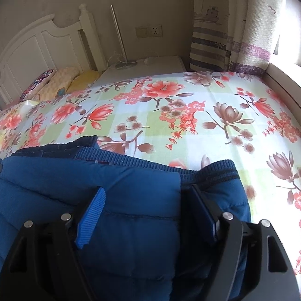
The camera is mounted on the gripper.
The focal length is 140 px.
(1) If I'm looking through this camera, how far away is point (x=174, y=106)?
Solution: 23.2 centimetres
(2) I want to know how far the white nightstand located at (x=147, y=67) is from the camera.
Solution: 72.8 centimetres
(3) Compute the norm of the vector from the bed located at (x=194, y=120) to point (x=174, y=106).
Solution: 4.7 centimetres
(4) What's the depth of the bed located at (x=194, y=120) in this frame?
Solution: 20.5 centimetres
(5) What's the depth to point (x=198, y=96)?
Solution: 24.3 centimetres
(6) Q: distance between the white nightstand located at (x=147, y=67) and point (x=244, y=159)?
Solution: 76.7 centimetres
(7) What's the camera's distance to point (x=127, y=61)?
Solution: 84.2 centimetres
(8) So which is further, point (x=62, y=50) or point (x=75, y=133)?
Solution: point (x=62, y=50)
